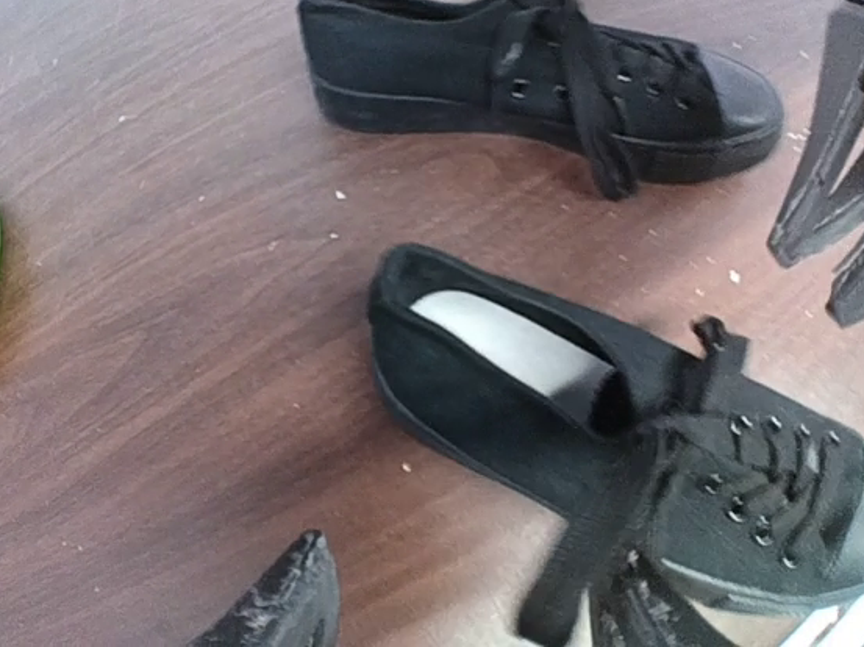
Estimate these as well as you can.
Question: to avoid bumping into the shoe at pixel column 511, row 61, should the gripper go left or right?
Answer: left

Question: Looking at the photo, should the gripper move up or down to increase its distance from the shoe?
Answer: down

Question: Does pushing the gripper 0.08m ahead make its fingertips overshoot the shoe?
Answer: no

